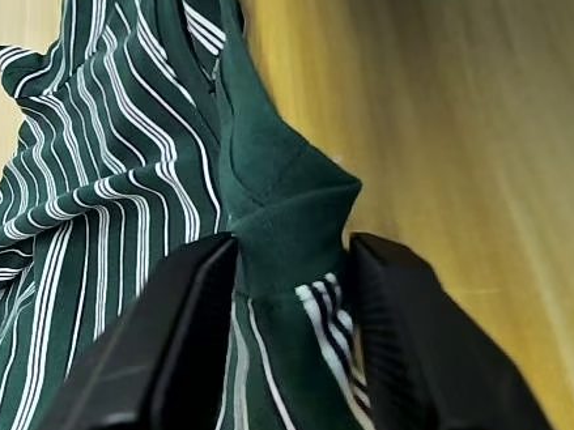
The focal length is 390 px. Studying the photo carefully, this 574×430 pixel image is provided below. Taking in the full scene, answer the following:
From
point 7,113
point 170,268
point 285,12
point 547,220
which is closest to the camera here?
point 170,268

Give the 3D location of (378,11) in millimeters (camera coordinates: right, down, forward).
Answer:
(34, -76, 146)

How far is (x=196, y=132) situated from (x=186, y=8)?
0.220 feet

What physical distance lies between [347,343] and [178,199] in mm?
100

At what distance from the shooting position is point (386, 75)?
0.458ft

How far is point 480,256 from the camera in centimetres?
11.3

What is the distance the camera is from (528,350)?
0.104 meters

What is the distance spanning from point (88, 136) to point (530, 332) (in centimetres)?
21.8

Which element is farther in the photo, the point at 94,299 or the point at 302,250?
the point at 94,299

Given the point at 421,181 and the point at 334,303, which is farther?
the point at 421,181

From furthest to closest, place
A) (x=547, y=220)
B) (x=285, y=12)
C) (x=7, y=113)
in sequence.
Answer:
(x=7, y=113), (x=285, y=12), (x=547, y=220)

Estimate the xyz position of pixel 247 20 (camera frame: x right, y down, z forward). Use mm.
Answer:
(-18, -92, 183)

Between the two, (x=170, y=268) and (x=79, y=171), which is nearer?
(x=170, y=268)

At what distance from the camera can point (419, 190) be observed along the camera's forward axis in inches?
4.96

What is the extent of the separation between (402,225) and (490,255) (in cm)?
2.6

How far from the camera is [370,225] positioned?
0.133 m

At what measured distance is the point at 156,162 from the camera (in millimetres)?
176

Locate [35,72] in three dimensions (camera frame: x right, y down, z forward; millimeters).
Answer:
(-183, -104, 283)

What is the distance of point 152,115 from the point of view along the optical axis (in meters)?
0.183

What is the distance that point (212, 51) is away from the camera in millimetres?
177

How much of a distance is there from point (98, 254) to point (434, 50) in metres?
0.171

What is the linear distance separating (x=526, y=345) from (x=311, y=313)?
0.058 meters

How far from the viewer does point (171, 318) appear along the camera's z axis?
64 mm
